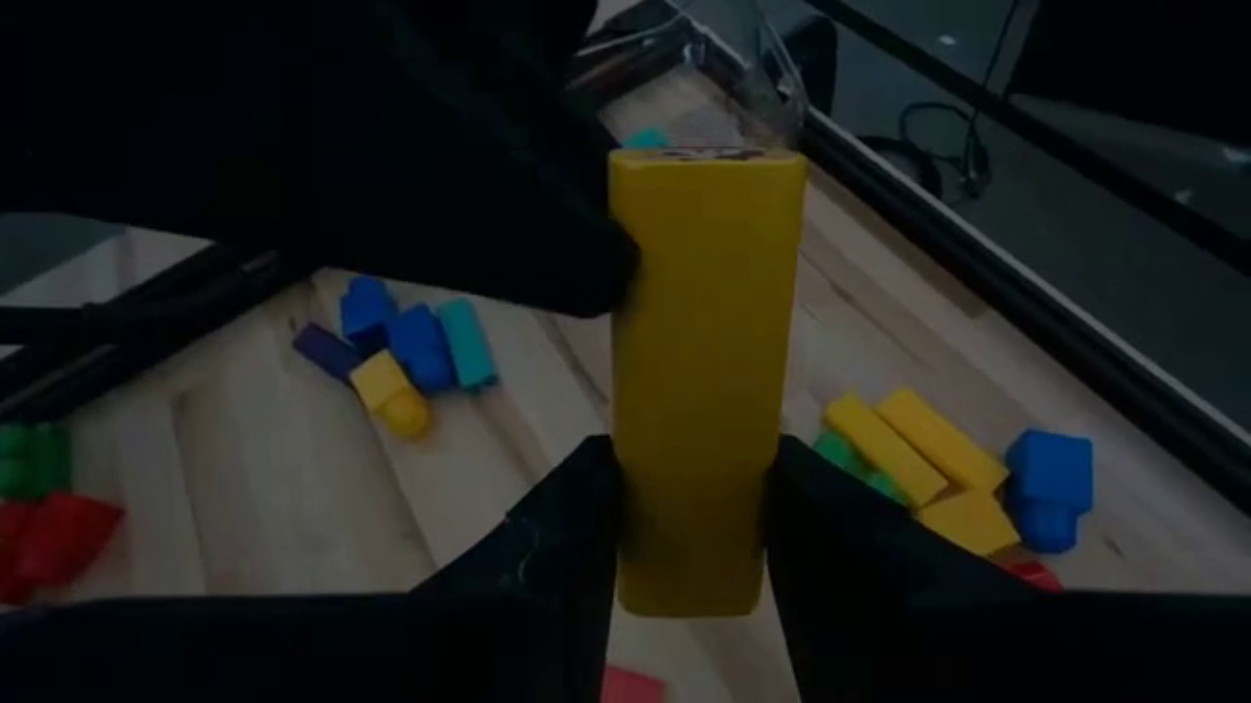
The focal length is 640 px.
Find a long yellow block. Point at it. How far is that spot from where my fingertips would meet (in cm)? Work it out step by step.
Where the fingertips would meet: pixel (693, 464), depth: about 10.9 cm
Long yellow block: pixel (706, 352), depth: about 8.5 cm
Forward = object depth - fingertip depth = 8.5 - 10.9 = -2.4 cm
Right of the fingertips: about -0.1 cm
Down from the fingertips: about -1.9 cm
Total distance = sqrt(forward^2 + right^2 + down^2) = sqrt((-2.4)^2 + (-0.1)^2 + (-1.9)^2) = 3.1 cm
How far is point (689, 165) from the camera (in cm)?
7.5
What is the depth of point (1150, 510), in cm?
34.1
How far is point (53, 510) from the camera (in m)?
0.421
